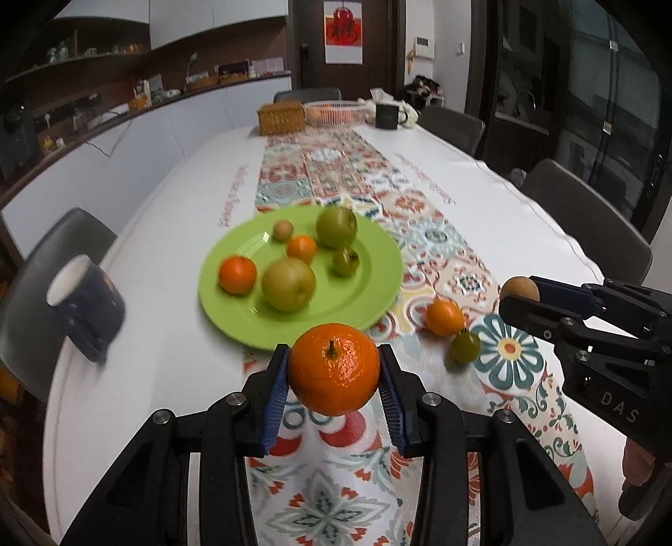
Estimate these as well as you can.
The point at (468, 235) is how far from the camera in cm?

about 34.1 cm

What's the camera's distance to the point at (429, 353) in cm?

about 21.6 cm

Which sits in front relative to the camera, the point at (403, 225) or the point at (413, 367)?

the point at (413, 367)

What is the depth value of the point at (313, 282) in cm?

about 23.2 cm

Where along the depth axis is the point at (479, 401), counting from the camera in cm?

about 18.0 cm

